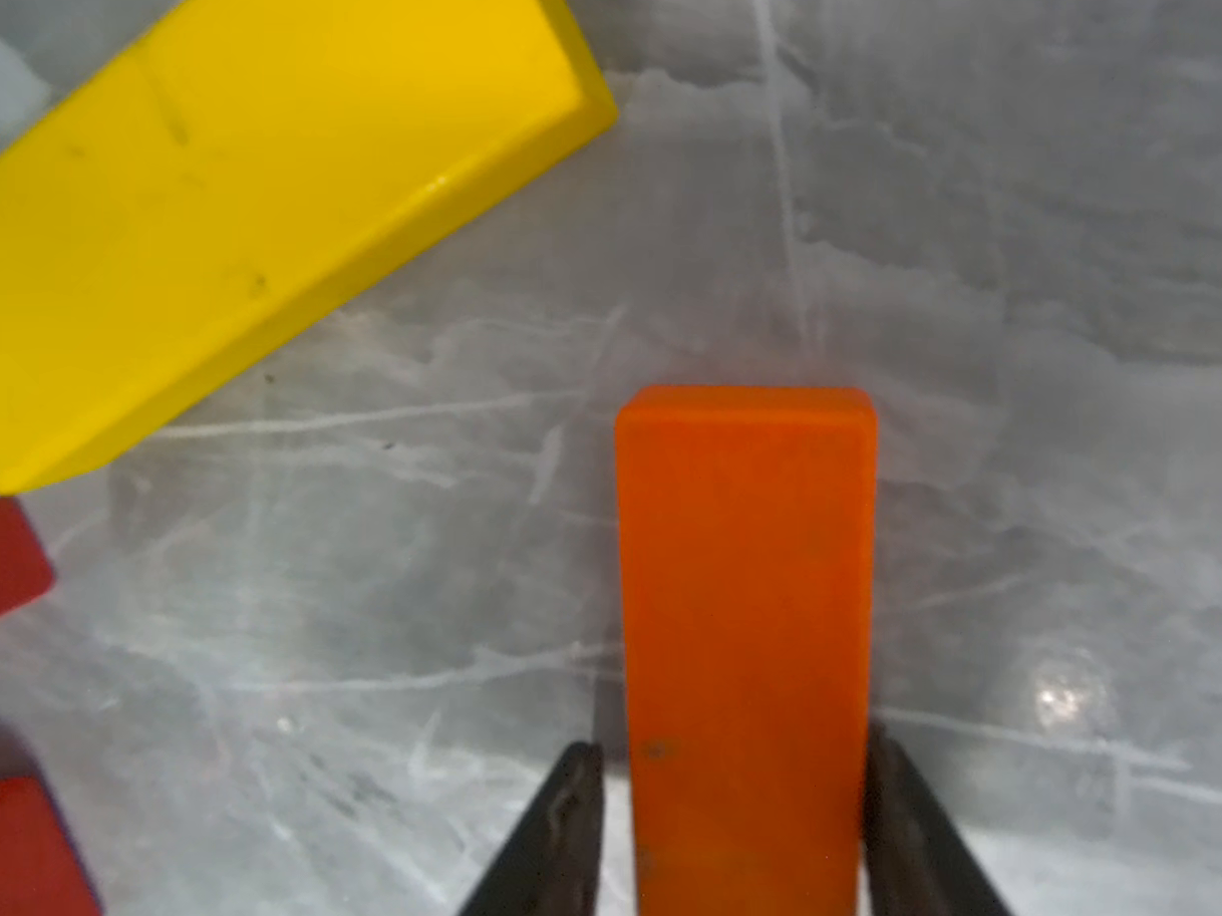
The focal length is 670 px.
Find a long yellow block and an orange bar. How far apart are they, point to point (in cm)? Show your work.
Long yellow block: pixel (370, 77), depth ≈ 7.0 cm
Orange bar: pixel (744, 471), depth ≈ 7.5 cm
Offset in the image plane ≈ 5.5 cm
Depth offset = 7.5 - 7.0 = 0.5 cm
Total distance = sqrt(offset in the image plane^2 + depth offset^2) = sqrt(5.5^2 + 0.5^2) = 5.5 cm
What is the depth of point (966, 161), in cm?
8.0
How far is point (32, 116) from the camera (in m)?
0.090
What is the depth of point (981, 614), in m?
0.090
